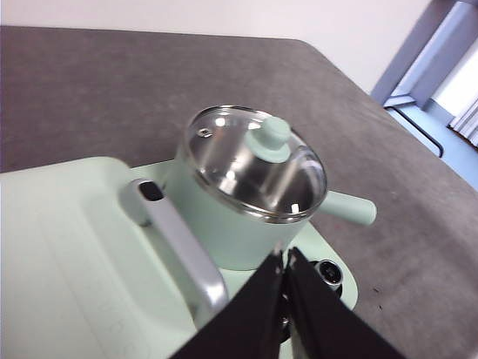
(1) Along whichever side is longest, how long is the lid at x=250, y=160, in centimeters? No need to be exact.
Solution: About 15 centimeters.
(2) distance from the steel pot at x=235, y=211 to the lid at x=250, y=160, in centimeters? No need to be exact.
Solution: Best guess: 6 centimeters.
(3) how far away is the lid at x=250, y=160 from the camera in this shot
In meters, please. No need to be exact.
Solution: Around 0.38 meters.
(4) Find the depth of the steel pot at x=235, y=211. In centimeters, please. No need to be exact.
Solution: About 35 centimeters from the camera.
